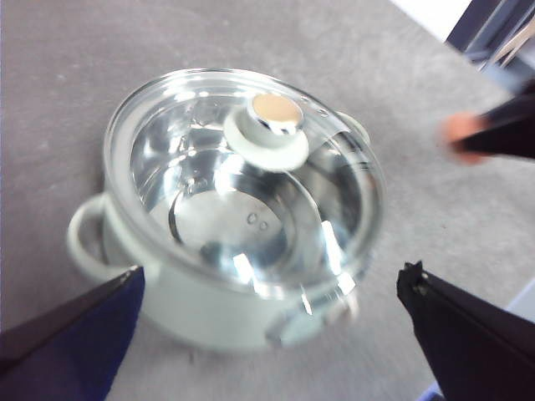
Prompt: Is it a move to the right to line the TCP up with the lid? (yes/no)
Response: No.

